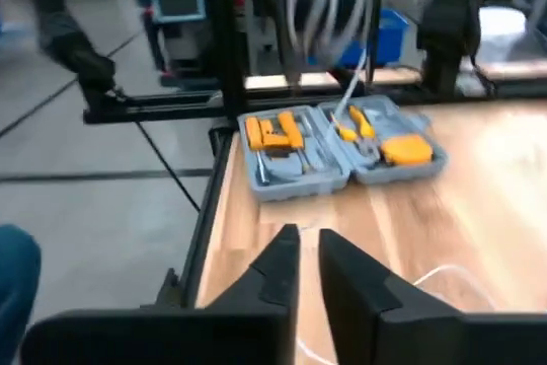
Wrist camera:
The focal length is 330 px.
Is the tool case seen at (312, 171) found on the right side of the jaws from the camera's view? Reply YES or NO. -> YES
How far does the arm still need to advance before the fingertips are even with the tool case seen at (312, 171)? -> approximately 11.5in
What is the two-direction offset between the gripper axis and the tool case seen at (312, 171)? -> right 1.2in / down 2.9in
